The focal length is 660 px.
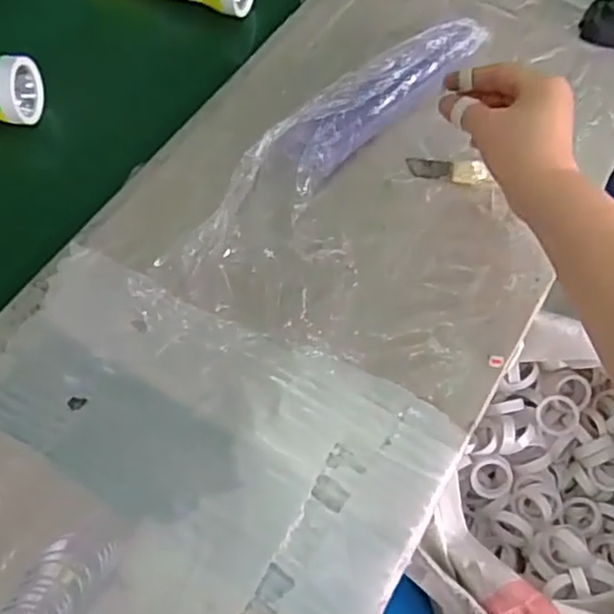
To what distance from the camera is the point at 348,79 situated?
0.532 m

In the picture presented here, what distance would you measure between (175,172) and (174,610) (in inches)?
13.04

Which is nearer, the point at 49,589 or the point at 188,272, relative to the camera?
the point at 49,589

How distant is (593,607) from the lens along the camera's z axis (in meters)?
0.700

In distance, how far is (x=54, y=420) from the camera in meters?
0.433

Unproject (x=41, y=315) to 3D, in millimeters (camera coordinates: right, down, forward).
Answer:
(-192, 7, 473)

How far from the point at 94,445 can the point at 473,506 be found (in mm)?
585

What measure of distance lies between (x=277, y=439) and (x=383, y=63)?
0.309 m

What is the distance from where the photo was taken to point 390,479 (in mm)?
427

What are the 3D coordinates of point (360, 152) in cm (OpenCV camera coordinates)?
(4.3, -12.5, 55.5)

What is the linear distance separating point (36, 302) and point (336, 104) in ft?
0.883

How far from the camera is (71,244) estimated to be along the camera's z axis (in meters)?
0.505

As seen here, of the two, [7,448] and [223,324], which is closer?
[7,448]

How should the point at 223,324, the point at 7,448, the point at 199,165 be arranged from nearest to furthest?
the point at 7,448 → the point at 223,324 → the point at 199,165

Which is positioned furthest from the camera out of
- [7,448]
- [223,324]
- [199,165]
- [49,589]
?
[199,165]

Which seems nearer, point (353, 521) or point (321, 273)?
point (353, 521)

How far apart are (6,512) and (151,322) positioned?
158 mm

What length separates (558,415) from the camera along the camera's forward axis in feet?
2.817

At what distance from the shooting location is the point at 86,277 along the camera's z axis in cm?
48.8

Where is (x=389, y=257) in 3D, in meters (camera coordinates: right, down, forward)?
(0.064, -0.037, 0.513)

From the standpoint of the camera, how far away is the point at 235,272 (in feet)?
1.589

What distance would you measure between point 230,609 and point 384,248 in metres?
0.286

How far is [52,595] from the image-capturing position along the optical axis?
0.372 m
